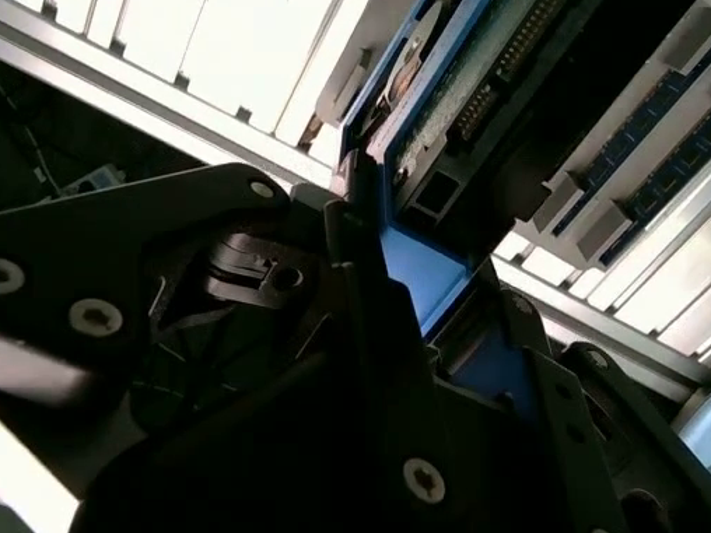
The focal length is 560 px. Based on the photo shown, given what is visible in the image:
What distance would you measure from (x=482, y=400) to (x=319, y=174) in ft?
0.885

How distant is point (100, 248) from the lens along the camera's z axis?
78 mm

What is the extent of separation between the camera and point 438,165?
0.120 metres

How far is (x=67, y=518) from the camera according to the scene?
0.203 ft

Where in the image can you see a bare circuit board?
(512, 52)

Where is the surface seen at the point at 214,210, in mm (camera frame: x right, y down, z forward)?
(-25, -10, 97)

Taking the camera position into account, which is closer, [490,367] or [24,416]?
[24,416]

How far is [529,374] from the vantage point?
0.097 metres

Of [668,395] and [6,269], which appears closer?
[6,269]

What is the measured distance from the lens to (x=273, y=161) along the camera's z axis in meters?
0.345

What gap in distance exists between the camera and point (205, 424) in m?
0.069

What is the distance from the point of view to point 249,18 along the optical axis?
0.987 ft

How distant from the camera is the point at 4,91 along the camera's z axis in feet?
3.868

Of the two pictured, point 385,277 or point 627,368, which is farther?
point 627,368

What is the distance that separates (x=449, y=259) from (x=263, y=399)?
6.0 centimetres

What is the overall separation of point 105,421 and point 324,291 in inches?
1.73

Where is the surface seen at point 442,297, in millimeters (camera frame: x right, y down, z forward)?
(20, 7, 127)

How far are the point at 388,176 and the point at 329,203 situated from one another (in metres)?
0.027
